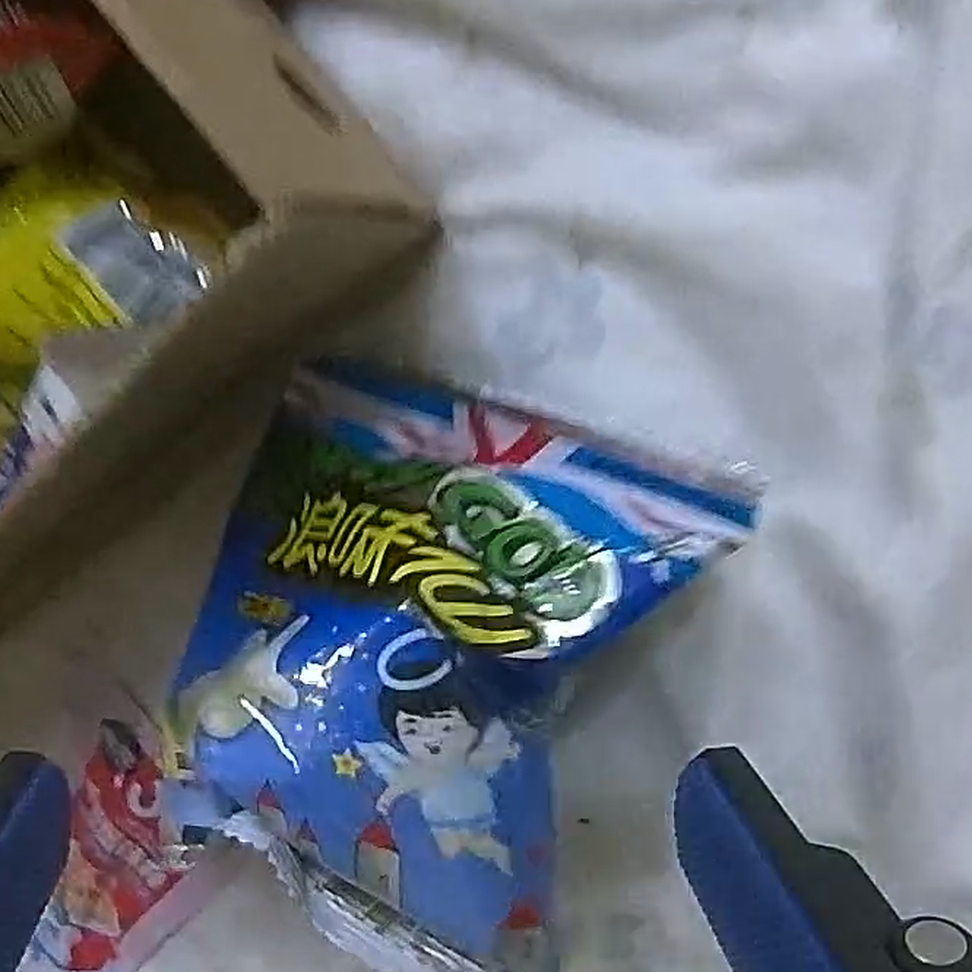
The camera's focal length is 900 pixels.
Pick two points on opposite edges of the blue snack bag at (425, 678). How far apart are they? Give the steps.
Physical span ≈ 9.2 cm
Edge pixels: (320, 928), (537, 416)
Span in pixels = √((537 − 320)² + (928 − 416)²) = 556 px
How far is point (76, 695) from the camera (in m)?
0.24
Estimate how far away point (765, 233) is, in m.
0.14
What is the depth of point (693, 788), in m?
0.11
